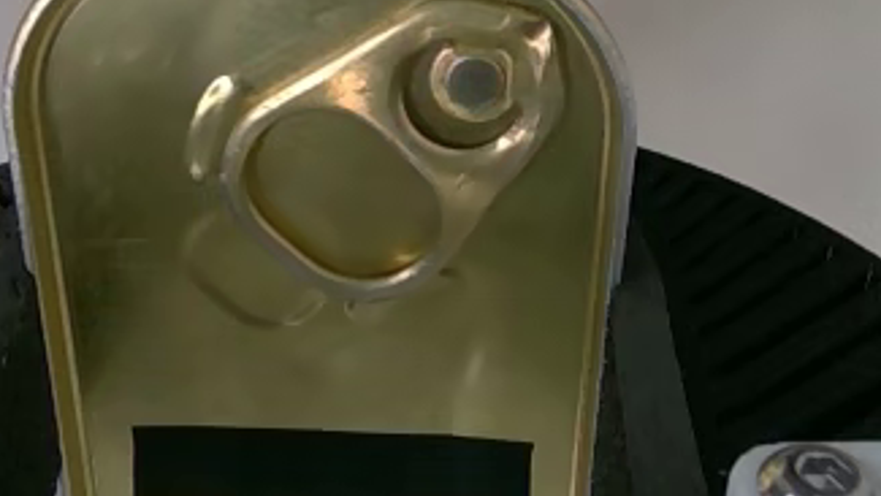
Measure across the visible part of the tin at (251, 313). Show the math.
True span ≈ 5.1 cm
Edges: (44, 313), (605, 313)
Span in the image = 605 - 44 = 561 px
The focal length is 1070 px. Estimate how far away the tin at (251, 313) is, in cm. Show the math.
Depth = focal length * true span / span in the image = 1070 * 5.1 / 561 = 9.7 cm
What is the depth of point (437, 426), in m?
0.10
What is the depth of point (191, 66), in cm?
9.1
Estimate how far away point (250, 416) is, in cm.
10.0
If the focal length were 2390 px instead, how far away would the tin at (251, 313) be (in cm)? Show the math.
Depth = focal length * true span / span in the image = 2390 * 5.1 / 561 = 21.7 cm
